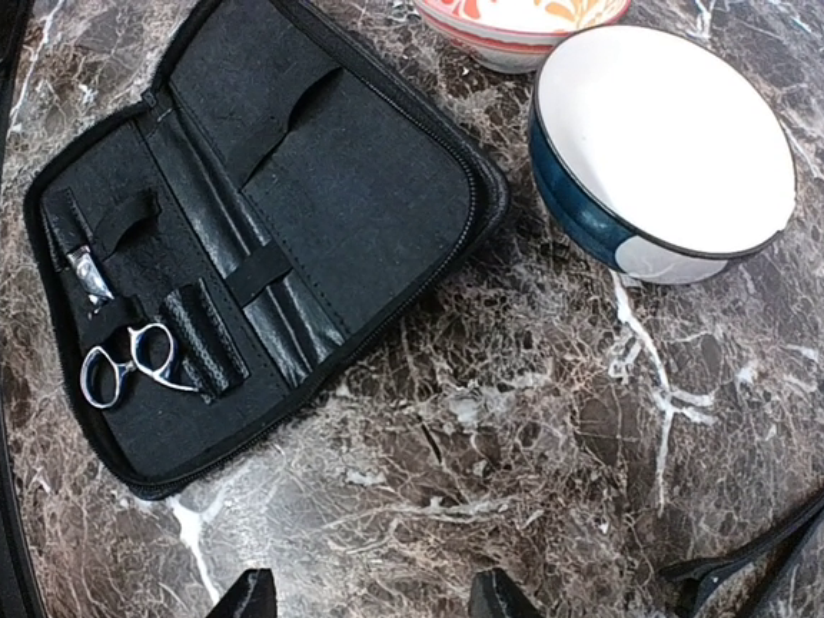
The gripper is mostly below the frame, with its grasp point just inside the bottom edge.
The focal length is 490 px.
In the end effector's own frame, reaching the black case at (x=268, y=208) takes a move of 4.8 cm left, 5.1 cm up and 15.6 cm forward.
